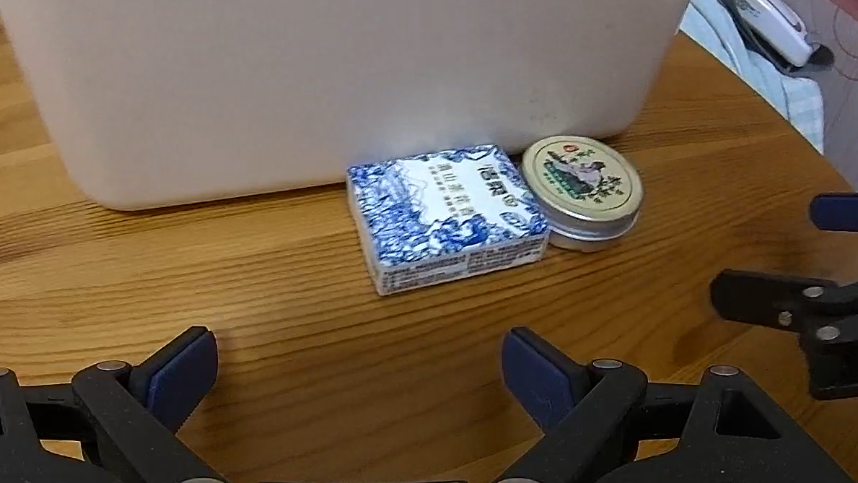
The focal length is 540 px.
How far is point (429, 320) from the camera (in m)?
0.177
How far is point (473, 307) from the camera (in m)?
0.181
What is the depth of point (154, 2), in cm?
13.2
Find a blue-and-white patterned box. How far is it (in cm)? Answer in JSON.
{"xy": [446, 223], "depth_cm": 18.0}
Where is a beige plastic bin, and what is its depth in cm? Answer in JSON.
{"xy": [334, 23], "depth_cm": 15.1}
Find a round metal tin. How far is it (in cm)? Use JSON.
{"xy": [584, 190], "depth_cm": 19.5}
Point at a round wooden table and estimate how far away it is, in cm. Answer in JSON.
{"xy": [2, 254], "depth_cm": 18.9}
